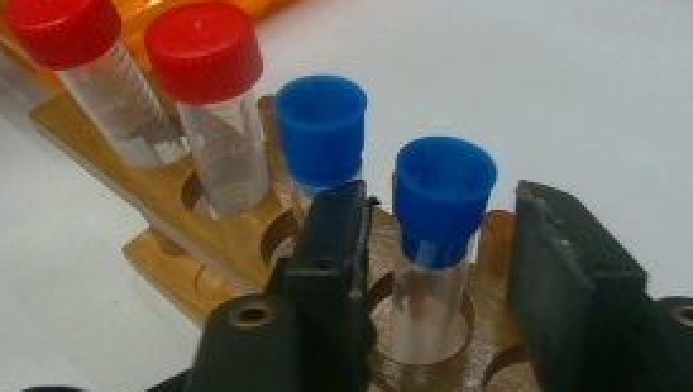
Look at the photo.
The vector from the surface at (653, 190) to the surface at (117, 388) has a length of 9.1 inches.
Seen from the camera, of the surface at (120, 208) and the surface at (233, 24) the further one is the surface at (120, 208).
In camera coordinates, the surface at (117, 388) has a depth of 8.0 inches.
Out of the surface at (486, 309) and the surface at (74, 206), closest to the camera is the surface at (486, 309).
